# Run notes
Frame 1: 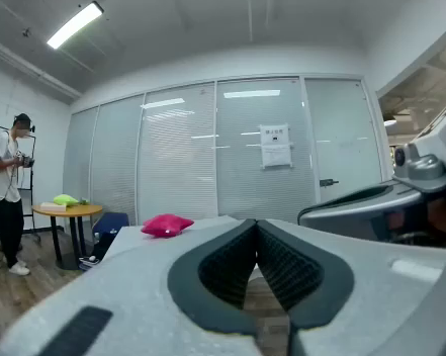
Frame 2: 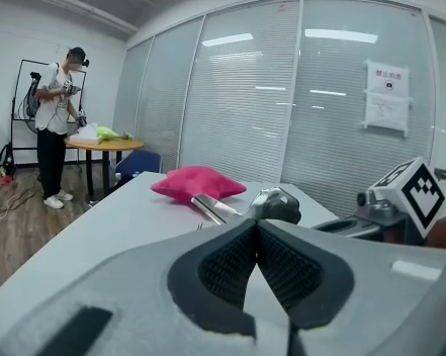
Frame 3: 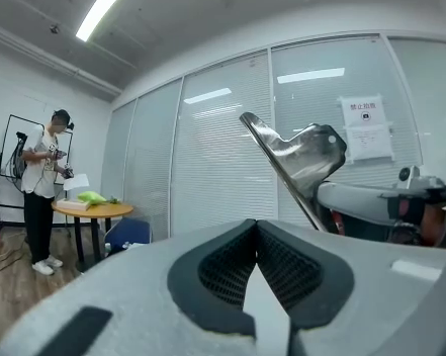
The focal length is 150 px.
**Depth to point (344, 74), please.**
2.6 ft

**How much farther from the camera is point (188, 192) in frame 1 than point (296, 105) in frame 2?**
3.0 ft

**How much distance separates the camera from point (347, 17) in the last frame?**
2.1 ft

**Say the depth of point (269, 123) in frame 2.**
3.5 ft

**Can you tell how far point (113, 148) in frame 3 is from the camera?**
8.1 ft

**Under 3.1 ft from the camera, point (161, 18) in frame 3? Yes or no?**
no

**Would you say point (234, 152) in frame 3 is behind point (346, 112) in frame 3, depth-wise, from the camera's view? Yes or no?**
yes

